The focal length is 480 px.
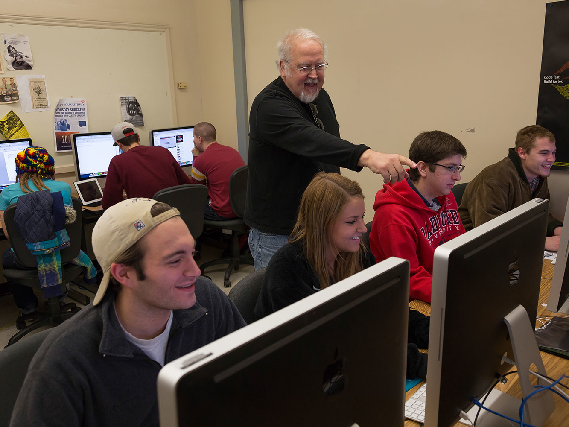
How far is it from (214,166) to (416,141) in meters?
2.22

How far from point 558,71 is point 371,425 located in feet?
8.56

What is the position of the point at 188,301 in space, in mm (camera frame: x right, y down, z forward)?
(-205, 189, 1041)

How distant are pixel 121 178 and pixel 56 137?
2.88ft

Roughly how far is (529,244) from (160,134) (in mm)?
3798

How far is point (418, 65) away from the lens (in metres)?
3.16

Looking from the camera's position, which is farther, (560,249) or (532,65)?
(532,65)

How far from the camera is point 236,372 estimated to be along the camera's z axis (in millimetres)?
506

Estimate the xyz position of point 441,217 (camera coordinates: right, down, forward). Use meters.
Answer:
(0.65, 0.02, 2.00)

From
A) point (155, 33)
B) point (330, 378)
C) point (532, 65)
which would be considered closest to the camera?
point (330, 378)

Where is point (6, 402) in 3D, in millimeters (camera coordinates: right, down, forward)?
(-601, 407, 1059)

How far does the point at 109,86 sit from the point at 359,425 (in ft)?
13.3

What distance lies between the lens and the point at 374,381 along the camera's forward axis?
725mm

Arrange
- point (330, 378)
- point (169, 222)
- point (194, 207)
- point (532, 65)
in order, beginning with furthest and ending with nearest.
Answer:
1. point (194, 207)
2. point (532, 65)
3. point (169, 222)
4. point (330, 378)

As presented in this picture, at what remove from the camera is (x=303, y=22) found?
3746 mm

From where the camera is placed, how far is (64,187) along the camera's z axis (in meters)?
2.98

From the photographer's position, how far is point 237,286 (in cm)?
159

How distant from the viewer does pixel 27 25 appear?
12.0 feet

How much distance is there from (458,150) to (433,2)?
5.16 feet

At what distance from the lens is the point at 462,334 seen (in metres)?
0.85

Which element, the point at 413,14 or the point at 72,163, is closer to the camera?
the point at 413,14

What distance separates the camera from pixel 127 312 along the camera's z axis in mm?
1049

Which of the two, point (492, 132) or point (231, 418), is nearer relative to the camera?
point (231, 418)
